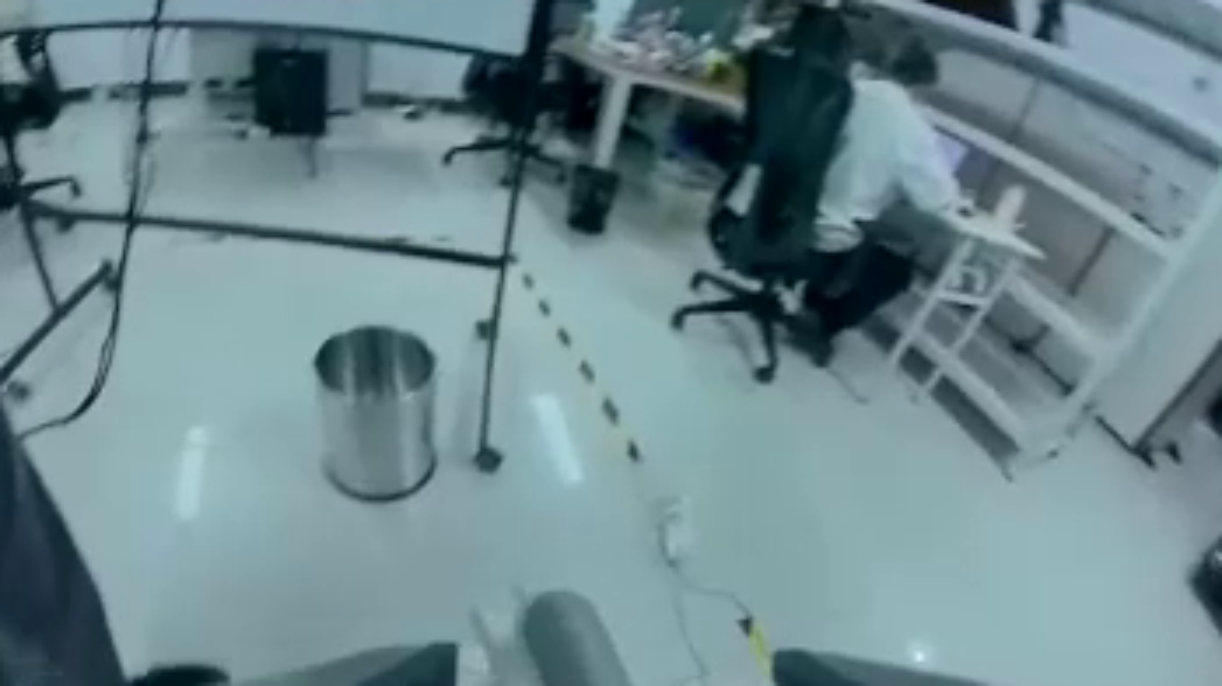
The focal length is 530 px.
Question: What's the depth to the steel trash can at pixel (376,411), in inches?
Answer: about 36.0 inches

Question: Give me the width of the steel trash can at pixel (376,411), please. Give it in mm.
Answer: about 214 millimeters

